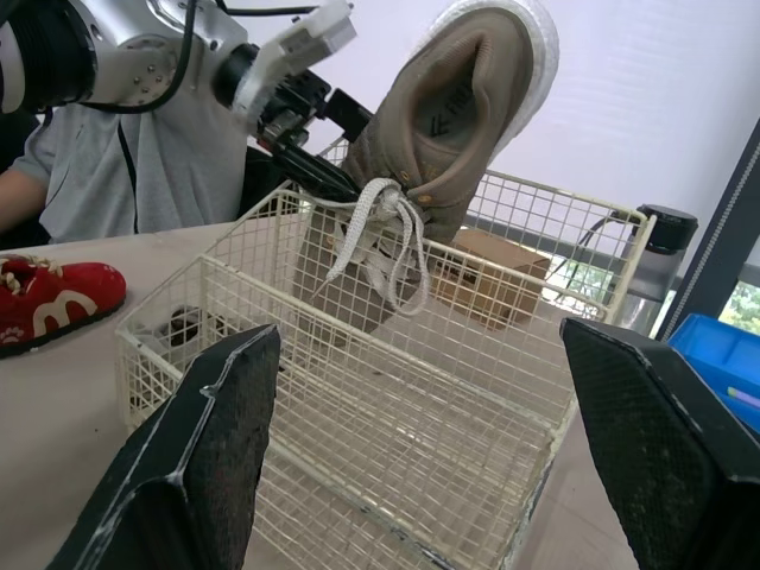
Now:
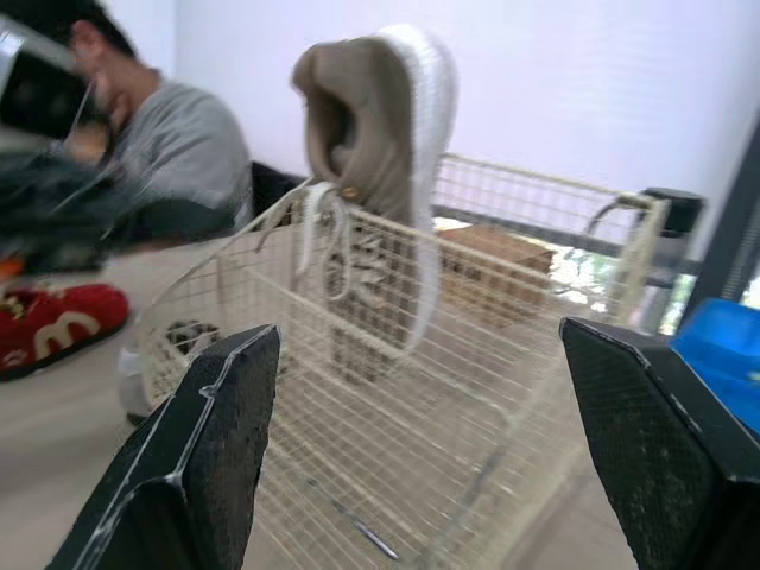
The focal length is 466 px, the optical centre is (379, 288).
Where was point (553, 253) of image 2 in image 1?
[549, 261]
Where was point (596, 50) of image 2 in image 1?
[599, 65]
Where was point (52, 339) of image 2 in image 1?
[50, 317]
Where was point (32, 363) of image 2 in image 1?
[28, 341]
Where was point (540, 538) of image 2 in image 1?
[533, 536]
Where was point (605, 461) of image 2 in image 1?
on the gripper
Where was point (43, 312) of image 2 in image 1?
[41, 290]
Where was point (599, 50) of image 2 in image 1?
[601, 65]
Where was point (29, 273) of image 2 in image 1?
moved
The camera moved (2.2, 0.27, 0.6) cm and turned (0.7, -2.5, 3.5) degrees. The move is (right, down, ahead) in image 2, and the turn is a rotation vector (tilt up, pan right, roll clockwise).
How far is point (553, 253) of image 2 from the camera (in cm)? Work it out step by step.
Same point in image 1: (549, 261)
Lens distortion: small
Corrected for the turn = (549, 261) rotated by (-0.7, 2.5, -3.5) degrees = (570, 255)
Parallax in x = 570 - 553 = 17 px
Pixels from centre = 570 - 379 = 191 px
Depth = (focal length · move right - pixels from centre · move ahead) / parallax = (466 · 2.2 - 191 · 0.6) / 17 = (1025.2 - 114.6) / 17 = 910.6 / 17 = 53.6 cm
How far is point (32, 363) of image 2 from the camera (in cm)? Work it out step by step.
Same point in image 1: (28, 341)
Lens distortion: small
Corrected for the turn = (28, 341) rotated by (-0.7, 2.5, -3.5) degrees = (62, 365)
Parallax in x = 62 - 32 = 30 px
Pixels from centre = 62 - 379 = -317 px
Depth = (focal length · move right - pixels from centre · move ahead) / parallax = (466 · 2.2 - (-317) · 0.6) / 30 = (1025.2 - (-190.2)) / 30 = 1215.4 / 30 = 40.5 cm
